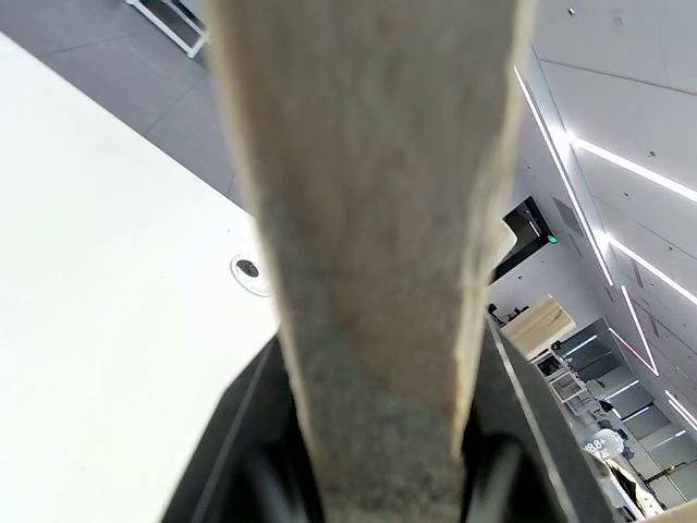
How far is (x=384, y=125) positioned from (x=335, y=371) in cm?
3.7

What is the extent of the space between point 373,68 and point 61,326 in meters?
0.28

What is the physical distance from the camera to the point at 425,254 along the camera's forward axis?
1.83 inches

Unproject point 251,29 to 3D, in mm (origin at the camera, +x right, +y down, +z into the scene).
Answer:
(-12, -27, 36)

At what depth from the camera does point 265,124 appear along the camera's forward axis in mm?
40

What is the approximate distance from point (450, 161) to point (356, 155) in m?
0.01

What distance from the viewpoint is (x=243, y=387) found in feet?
0.21

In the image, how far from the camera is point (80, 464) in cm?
17.9

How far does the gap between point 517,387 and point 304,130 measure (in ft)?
0.18

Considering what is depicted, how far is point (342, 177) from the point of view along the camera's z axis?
0.138ft

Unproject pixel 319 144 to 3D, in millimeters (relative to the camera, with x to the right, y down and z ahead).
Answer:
(-5, -17, 41)

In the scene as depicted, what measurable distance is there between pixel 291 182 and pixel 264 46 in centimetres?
1.5

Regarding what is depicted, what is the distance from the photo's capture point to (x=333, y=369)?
5.3 cm

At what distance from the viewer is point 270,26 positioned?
36mm

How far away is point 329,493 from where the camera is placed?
6.0 centimetres

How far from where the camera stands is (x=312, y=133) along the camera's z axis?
1.59 inches

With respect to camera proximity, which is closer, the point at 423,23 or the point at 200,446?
the point at 423,23

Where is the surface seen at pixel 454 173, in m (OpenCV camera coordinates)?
(0.012, -0.014, 0.043)
